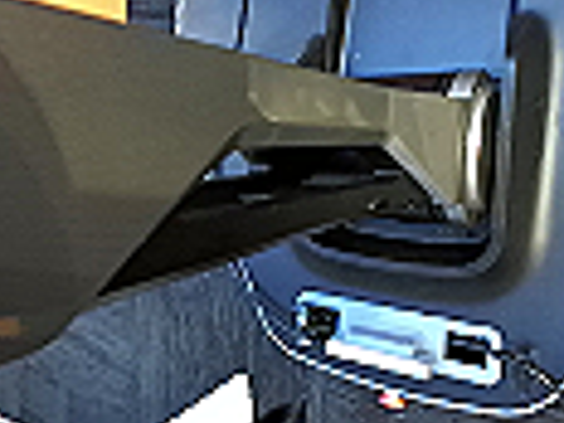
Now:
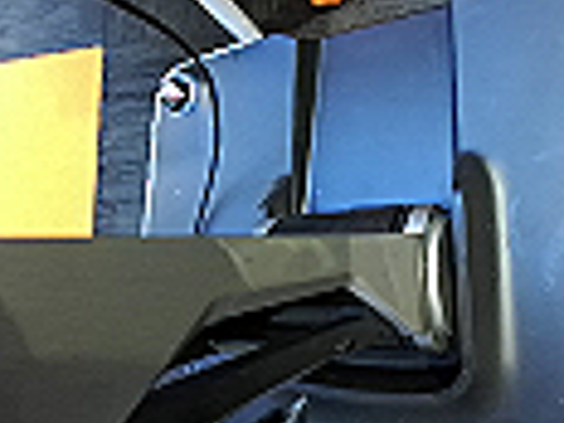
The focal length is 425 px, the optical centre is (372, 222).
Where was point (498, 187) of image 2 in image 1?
[557, 54]
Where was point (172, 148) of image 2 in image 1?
[200, 0]
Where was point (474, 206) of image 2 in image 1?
[525, 77]
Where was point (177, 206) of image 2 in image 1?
hidden
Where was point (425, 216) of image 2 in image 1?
[473, 80]
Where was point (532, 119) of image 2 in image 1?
out of view
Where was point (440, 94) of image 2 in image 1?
out of view
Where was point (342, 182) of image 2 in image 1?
[382, 45]
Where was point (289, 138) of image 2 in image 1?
out of view
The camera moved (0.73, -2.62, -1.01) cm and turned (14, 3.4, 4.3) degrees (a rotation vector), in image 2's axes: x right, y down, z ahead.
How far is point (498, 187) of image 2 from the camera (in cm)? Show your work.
Same point in image 1: (557, 54)
Lens distortion: small
Without the rotation = (557, 54) rotated by (-14, -3.4, -4.3) degrees = (509, 157)
Parallax in y = 157 − 187 = -30 px
Pixels from centre = 157 − 222 = -65 px
Depth = (focal length × move down − pixels from centre × move ahead) ÷ parallax = (425 × (-2.62) − (-65) × (-1.01)) ÷ (-30) = (-1113.5 − 65.65) ÷ (-30) = -1179.15 ÷ (-30) = 39.3 cm
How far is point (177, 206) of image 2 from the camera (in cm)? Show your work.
Same point in image 1: hidden, so can't triangulate
Depth ≈ 55.0 cm
